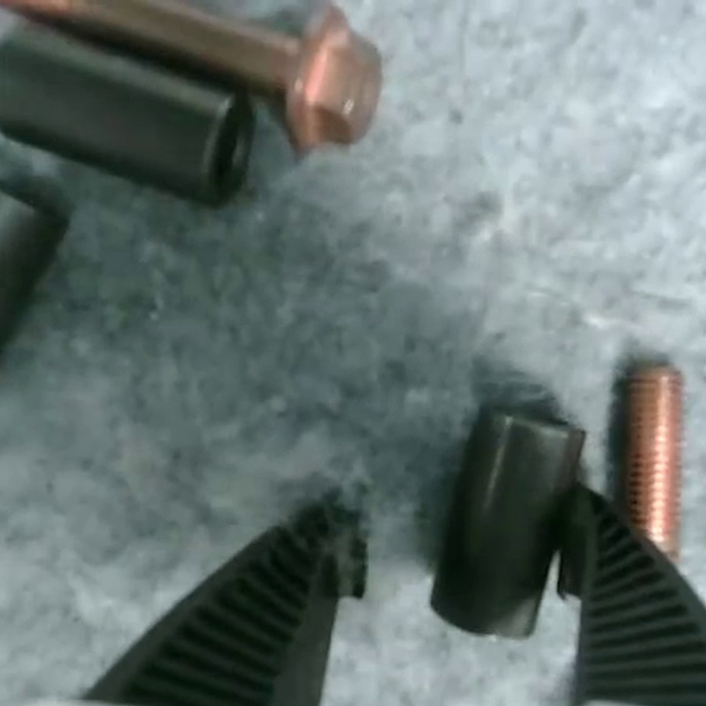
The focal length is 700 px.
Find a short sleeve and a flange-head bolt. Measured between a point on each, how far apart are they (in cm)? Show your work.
Short sleeve: pixel (508, 524), depth ≈ 10.4 cm
Flange-head bolt: pixel (328, 78), depth ≈ 10.0 cm
Difference across the image ≈ 6.9 cm
Depth difference = 10.4 - 10.0 = 0.4 cm
Distance = sqrt(difference across the image^2 + depth difference^2) = sqrt(6.9^2 + 0.4^2) = 6.9 cm
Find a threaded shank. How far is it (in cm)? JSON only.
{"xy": [653, 453], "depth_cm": 11.4}
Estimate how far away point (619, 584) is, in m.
0.10
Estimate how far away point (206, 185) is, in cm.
10.4
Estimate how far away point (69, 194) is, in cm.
11.5
